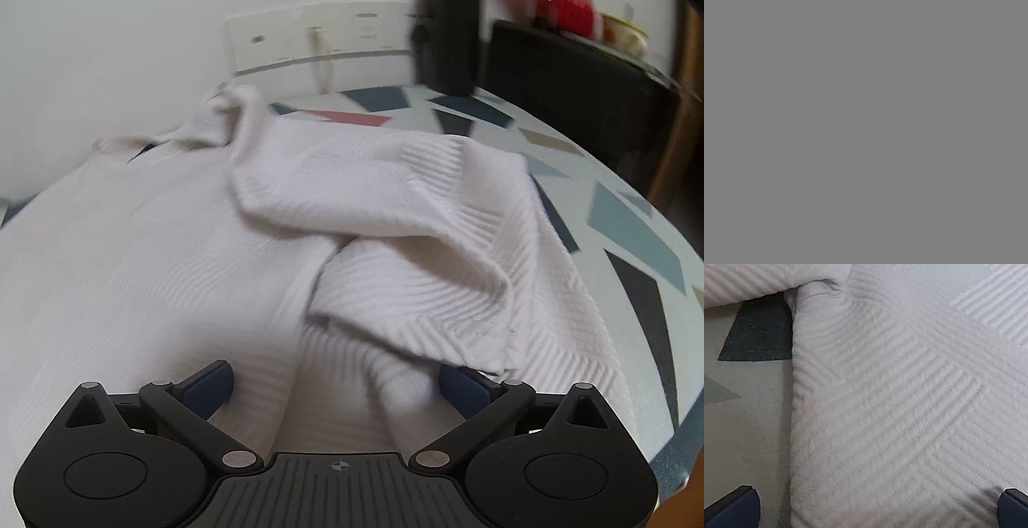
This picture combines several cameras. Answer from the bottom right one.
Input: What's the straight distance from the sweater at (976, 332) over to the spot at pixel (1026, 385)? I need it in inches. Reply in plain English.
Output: The direct distance between the sweater at (976, 332) and the spot at pixel (1026, 385) works out to 1.6 inches.
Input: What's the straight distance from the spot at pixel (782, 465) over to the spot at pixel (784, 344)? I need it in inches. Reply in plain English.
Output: The direct distance between the spot at pixel (782, 465) and the spot at pixel (784, 344) works out to 2.9 inches.
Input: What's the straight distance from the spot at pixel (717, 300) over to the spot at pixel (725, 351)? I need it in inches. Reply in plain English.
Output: The direct distance between the spot at pixel (717, 300) and the spot at pixel (725, 351) works out to 1.2 inches.
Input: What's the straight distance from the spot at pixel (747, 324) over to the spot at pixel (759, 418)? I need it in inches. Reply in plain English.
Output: The direct distance between the spot at pixel (747, 324) and the spot at pixel (759, 418) works out to 2.6 inches.
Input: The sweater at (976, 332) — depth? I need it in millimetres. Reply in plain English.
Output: The sweater at (976, 332) lies at roughly 199 millimetres from the camera.
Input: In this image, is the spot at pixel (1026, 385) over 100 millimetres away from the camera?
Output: Yes.
